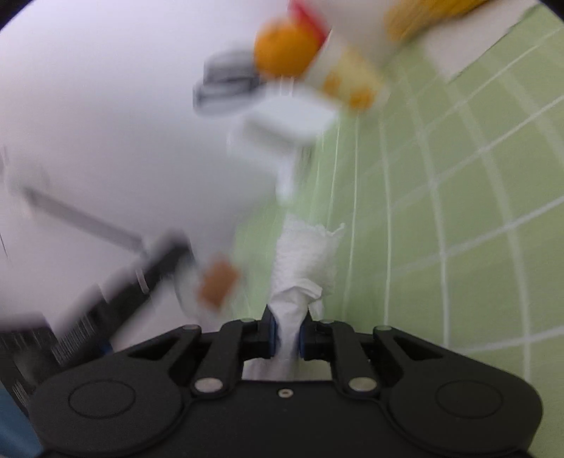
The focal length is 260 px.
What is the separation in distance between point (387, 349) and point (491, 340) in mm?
48

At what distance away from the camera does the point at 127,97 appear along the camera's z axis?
32.3 cm

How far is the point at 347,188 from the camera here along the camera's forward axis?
0.24 m

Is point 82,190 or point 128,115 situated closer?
point 128,115

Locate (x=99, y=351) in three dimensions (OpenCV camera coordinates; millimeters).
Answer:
(-105, 60, 109)

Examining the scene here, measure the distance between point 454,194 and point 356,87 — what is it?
147 mm

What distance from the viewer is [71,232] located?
648 millimetres

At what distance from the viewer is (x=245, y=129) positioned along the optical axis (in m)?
0.37

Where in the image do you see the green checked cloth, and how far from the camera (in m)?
(458, 211), 0.111 m

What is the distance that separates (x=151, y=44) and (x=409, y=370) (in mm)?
414

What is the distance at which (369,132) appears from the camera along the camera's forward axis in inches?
9.08

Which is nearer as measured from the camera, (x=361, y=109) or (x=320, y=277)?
(x=320, y=277)

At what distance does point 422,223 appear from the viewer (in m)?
0.13

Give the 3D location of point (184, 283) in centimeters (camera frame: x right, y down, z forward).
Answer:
(-7.2, 2.7, 17.2)

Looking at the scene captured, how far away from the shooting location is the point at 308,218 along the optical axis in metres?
0.30

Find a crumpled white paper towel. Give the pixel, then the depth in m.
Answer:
(303,260), 0.124 m

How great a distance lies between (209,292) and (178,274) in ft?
0.08

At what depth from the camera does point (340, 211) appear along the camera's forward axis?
0.767 ft

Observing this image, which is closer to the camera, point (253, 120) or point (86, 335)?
point (86, 335)
